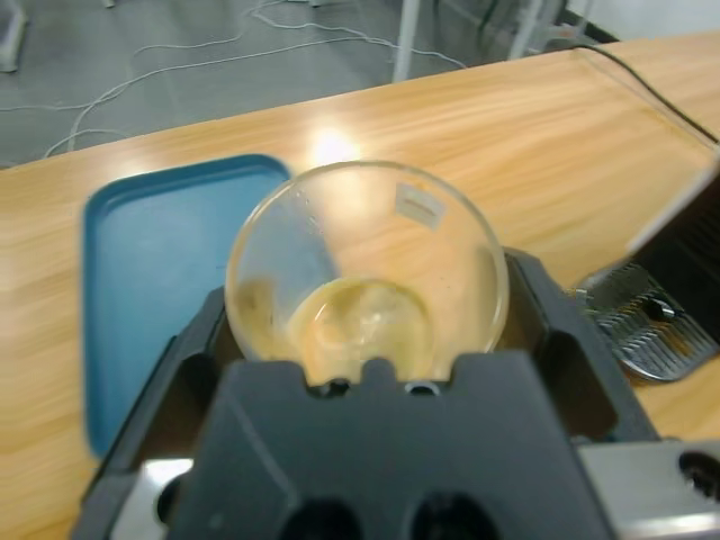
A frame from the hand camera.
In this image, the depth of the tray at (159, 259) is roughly 254 mm.
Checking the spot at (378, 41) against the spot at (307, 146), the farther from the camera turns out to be the spot at (378, 41).
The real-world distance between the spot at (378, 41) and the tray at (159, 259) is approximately 2370 mm.
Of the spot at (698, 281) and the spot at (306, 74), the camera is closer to the spot at (698, 281).
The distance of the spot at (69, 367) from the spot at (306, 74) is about 2025 mm.
